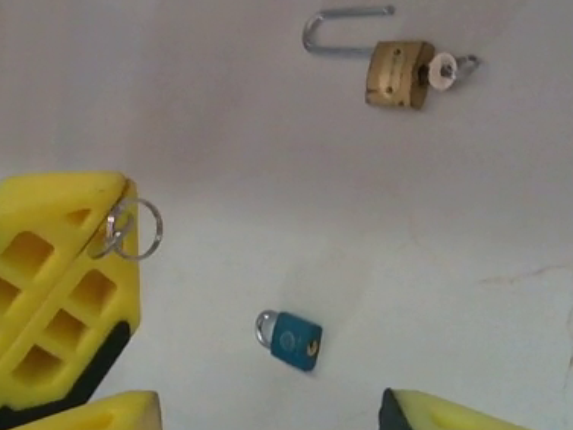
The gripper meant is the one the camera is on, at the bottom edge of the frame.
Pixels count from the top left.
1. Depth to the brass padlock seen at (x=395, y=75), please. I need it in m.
About 0.266 meters
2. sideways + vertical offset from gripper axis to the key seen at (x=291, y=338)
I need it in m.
Right: 0.011 meters / down: 0.126 meters
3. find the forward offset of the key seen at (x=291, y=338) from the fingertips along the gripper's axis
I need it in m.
About 0.176 meters
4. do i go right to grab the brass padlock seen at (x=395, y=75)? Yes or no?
Yes
